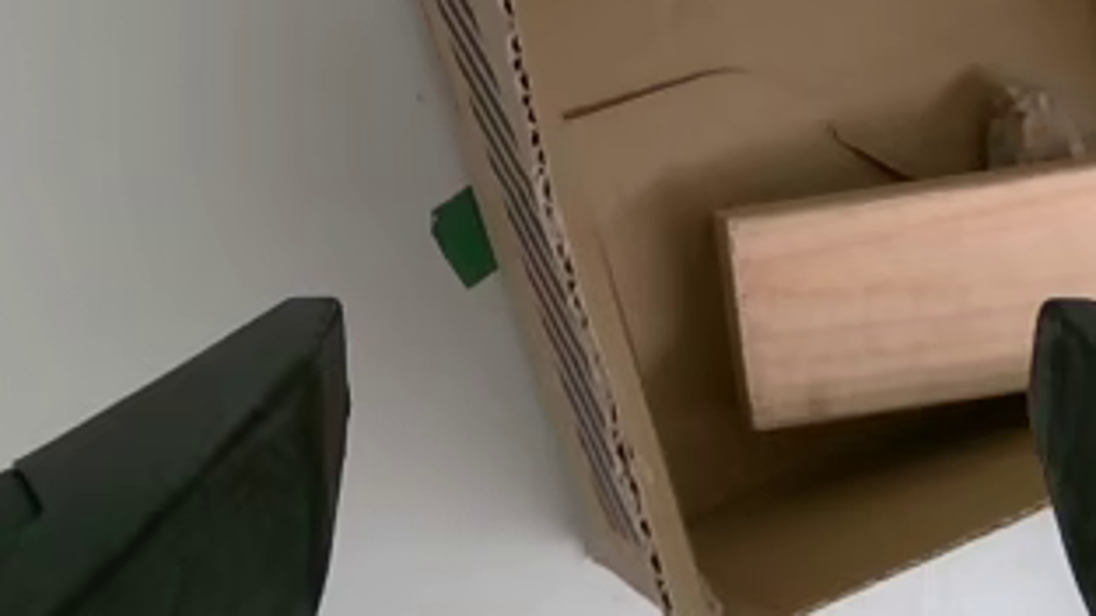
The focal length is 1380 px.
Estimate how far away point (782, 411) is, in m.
0.38
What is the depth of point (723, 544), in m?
0.37
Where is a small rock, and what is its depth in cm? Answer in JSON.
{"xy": [1020, 124], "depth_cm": 42.1}
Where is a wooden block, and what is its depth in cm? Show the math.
Pixel: (947, 288)
Edge pixels: (935, 179), (967, 400)
Apparent size = sqrt((967 - 935)^2 + (400 - 179)^2) = 223 px
Real size: about 6.2 cm
Depth = focal length * real size / apparent size = 1380 * 6.2 / 223 = 38.4 cm
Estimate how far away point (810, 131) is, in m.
0.43
